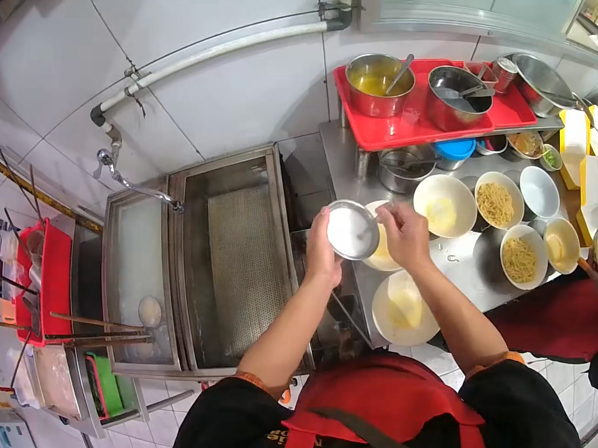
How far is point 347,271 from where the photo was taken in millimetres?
728

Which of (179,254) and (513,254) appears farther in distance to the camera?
(179,254)

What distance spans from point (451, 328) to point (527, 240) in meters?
0.38

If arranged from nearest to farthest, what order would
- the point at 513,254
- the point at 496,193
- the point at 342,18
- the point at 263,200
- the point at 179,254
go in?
1. the point at 342,18
2. the point at 513,254
3. the point at 496,193
4. the point at 179,254
5. the point at 263,200

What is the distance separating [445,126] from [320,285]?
40.9 cm

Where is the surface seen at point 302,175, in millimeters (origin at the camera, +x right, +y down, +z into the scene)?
(11, -186, 1025)

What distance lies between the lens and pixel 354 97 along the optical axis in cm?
52.0

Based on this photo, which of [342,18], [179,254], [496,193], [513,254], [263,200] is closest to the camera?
[342,18]

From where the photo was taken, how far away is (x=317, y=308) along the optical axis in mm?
419

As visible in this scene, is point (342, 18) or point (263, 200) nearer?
point (342, 18)

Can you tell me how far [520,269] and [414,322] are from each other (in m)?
0.29

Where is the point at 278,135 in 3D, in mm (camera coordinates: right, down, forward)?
(-62, -253, 739)

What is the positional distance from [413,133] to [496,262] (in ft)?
1.26

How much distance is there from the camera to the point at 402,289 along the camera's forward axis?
20.69 inches

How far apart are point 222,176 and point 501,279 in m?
0.84

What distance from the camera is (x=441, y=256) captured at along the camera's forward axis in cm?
55.0

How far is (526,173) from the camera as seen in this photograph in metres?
0.52

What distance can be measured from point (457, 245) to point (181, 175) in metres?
0.78

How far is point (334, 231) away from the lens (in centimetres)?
47.2

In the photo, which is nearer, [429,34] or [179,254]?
[429,34]

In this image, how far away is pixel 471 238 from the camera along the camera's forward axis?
549 mm

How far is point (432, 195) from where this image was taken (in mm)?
577

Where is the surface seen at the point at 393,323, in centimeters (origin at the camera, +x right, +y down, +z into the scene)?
(19.1, 20.9, 50.6)
